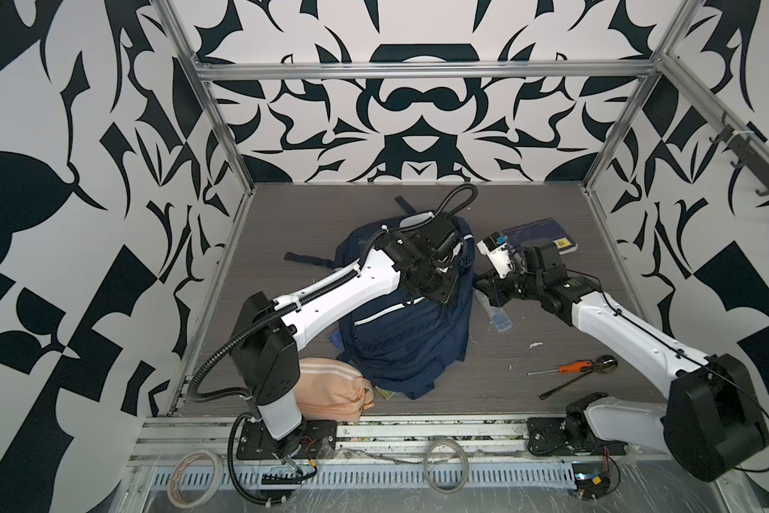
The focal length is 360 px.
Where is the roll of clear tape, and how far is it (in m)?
(174, 496), 0.677 m
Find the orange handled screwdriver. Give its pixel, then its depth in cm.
(567, 369), 83.9 cm
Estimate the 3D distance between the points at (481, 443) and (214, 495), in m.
0.53
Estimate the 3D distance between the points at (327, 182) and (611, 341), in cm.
98.9
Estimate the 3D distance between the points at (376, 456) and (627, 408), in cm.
48.0
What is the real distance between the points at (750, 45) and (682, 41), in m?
0.20
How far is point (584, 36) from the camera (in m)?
0.91
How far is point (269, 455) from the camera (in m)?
0.73
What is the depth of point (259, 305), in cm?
45.9
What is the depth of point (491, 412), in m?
0.80
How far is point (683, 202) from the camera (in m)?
0.87
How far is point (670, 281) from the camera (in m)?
0.92
